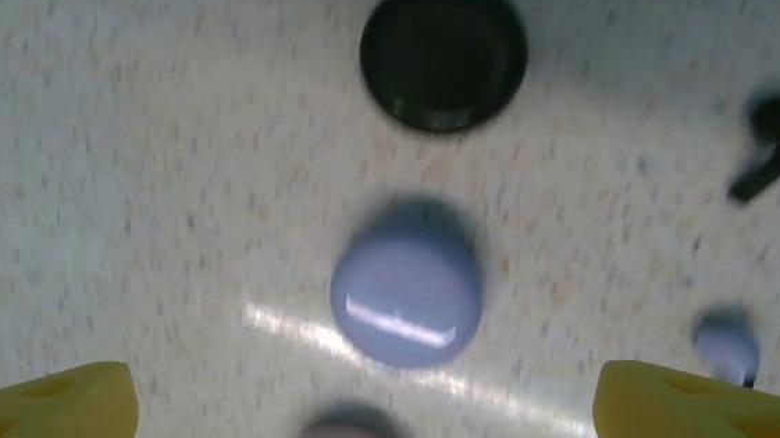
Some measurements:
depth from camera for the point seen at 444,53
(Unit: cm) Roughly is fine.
15 cm
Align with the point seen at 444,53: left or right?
right
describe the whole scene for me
A blurry view of a pale speckled surface with a glossy lavender rounded object near the middle and a black round object above it. On the right are a dark object with a thin arm and a small bluish object, and another rounded thing is cut off at the bottom. Two yellowish gripper fingers show at the lower corners.
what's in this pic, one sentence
A gripper's view of a few rounded objects, including a shiny lavender one and a black one, on a light speckled surface.
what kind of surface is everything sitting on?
pale surface with brownish speckles
